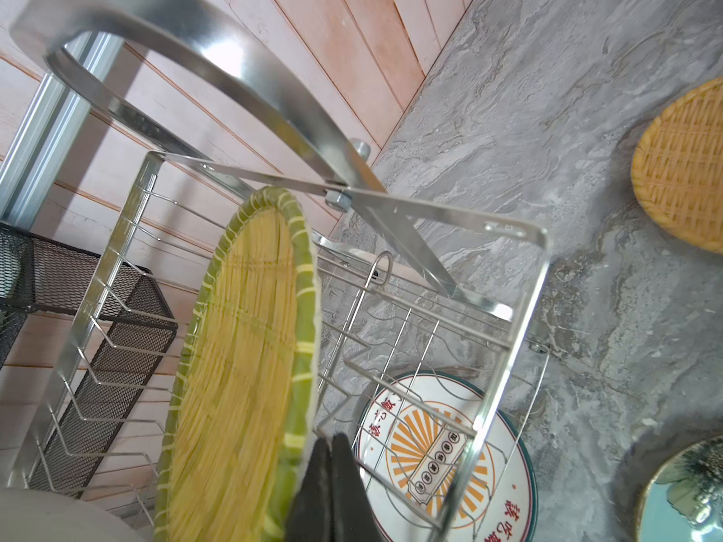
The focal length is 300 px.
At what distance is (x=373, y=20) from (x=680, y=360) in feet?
1.656

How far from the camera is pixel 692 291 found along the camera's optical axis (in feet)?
1.034

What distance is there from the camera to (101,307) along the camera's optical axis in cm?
20.3

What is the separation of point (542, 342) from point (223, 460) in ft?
1.123

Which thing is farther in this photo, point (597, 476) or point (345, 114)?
point (345, 114)

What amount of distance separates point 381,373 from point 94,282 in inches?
13.51

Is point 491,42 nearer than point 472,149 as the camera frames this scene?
No

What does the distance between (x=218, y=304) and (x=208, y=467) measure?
8.6 cm

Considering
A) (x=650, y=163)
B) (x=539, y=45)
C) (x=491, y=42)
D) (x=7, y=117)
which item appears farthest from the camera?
(x=491, y=42)

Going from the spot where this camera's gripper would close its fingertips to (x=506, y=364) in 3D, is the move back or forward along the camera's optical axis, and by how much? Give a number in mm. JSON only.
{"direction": "back", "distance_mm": 19}

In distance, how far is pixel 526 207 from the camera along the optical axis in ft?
1.312

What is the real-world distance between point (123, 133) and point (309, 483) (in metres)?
0.366

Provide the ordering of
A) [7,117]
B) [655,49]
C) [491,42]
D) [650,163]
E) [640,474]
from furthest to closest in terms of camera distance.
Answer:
1. [491,42]
2. [655,49]
3. [650,163]
4. [640,474]
5. [7,117]

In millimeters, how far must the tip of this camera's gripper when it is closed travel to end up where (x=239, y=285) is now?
107

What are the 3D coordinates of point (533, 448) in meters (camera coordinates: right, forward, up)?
(0.178, 0.335, -0.175)

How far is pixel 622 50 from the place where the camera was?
399mm

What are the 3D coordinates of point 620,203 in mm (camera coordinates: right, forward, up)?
(276, 360, 68)

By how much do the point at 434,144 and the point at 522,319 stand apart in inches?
17.98

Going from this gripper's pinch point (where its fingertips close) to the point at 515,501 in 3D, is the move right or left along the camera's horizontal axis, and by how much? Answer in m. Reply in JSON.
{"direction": "right", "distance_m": 0.167}

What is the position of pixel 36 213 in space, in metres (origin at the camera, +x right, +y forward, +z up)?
(-0.289, 0.242, 0.048)

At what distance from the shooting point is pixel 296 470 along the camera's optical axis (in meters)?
0.077

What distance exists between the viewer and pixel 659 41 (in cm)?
38.4

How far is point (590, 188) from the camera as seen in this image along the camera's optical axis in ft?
1.232

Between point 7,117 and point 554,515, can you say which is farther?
point 554,515

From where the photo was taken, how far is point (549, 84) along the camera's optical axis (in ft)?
1.401

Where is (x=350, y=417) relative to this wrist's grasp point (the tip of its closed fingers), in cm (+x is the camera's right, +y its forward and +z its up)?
(-0.8, 34.0, -14.5)

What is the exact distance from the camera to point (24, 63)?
228 mm
